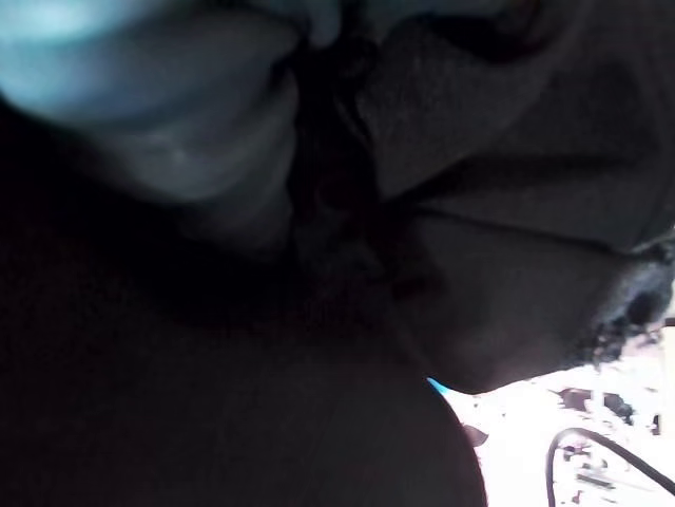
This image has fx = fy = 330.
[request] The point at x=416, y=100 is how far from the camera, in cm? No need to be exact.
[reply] Looks like 7 centimetres.
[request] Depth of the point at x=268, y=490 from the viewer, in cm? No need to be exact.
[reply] Roughly 7 centimetres from the viewpoint.
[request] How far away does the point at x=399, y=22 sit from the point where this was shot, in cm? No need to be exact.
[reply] Estimated at 7 centimetres.
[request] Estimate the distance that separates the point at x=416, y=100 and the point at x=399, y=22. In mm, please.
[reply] Best guess: 15 millimetres.
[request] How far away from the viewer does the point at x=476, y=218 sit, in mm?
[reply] That's 82 millimetres.
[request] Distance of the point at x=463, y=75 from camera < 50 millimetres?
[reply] No
